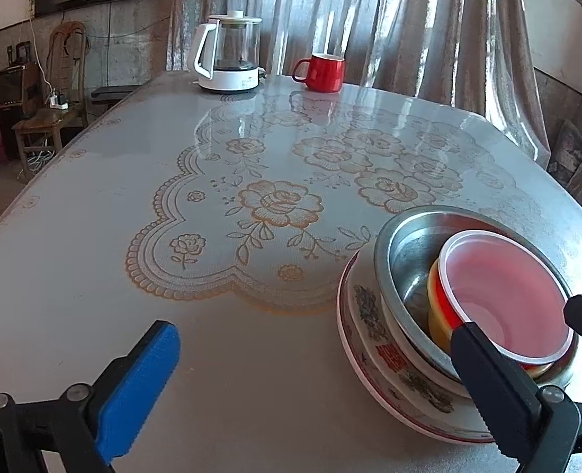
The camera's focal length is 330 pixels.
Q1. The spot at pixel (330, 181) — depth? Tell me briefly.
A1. Approximately 40.2 cm.

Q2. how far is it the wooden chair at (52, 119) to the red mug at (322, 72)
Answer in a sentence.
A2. It's about 175.0 cm.

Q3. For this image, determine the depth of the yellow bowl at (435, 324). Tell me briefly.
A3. 17.7 cm or so.

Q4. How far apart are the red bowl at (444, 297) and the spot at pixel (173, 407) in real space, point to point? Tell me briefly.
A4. Close to 17.7 cm.

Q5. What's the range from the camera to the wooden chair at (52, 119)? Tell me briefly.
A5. Close to 148.3 cm.

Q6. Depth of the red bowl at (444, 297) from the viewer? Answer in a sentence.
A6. I'd say 17.1 cm.

